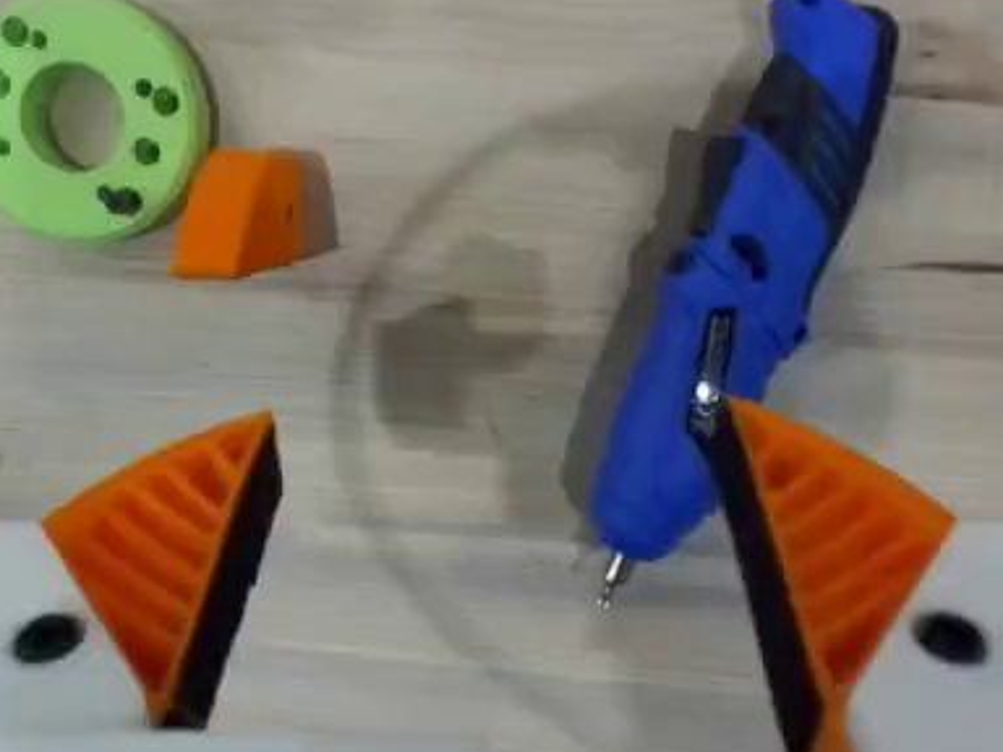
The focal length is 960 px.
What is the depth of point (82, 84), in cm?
35.7
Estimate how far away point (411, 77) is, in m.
0.354
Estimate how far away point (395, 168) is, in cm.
36.1
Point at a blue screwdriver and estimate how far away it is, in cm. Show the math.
Pixel: (782, 181)
Endpoints: (635, 561), (845, 1)
Span in the image = sqrt((845 - 635)^2 + (561 - 1)^2) = 598 px
True span ≈ 20.2 cm
Depth = focal length * true span / span in the image = 960 * 20.2 / 598 = 32.4 cm
